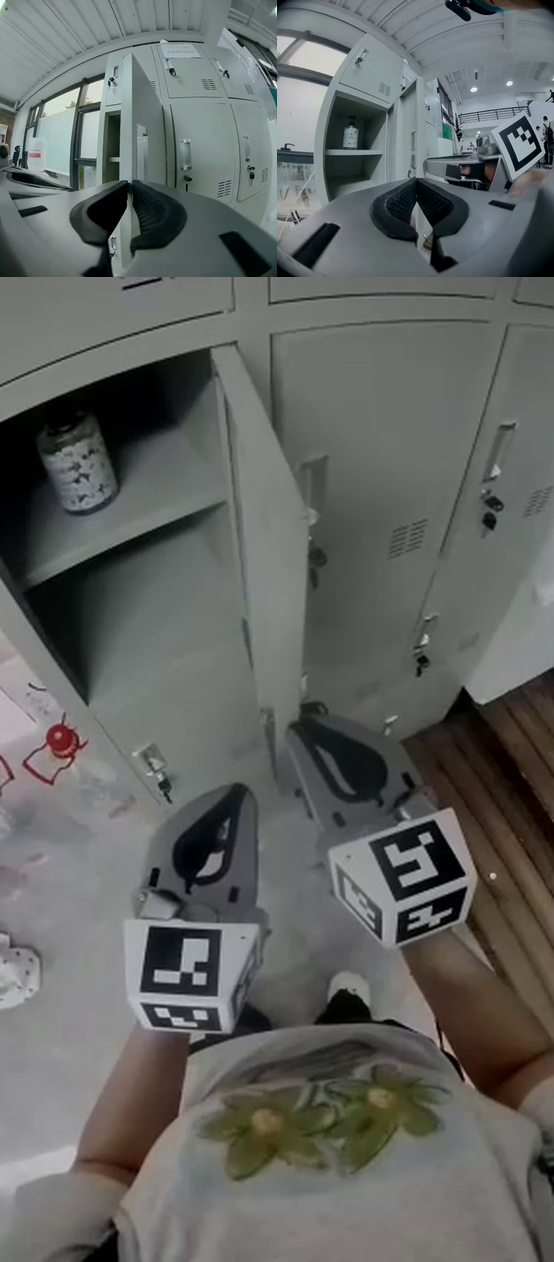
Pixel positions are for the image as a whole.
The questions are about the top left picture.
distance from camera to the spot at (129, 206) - 0.11 meters
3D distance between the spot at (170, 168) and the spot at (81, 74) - 2.07 meters
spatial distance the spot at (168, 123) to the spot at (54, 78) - 2.43 meters
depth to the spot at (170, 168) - 0.32 meters
